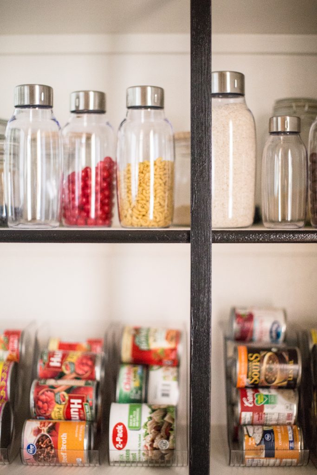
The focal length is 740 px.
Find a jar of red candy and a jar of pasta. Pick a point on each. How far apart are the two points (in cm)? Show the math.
Jar of red candy: at (87, 162), depth ≈ 118.6 cm
Jar of pasta: at (145, 161), depth ≈ 116.2 cm
Difference in the image plane ≈ 9.3 cm
Depth difference = 118.6 − 116.2 = 2.4 cm
Straight-line distance = √(difference in the image plane² + depth difference²) = √(9.3² + 2.4²) = 9.6 cm
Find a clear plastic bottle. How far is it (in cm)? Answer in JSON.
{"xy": [33, 159], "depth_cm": 116.3}
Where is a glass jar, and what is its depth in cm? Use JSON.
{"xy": [231, 152], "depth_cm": 114.4}
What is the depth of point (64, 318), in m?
1.39
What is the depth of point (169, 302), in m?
1.38
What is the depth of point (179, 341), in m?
1.28
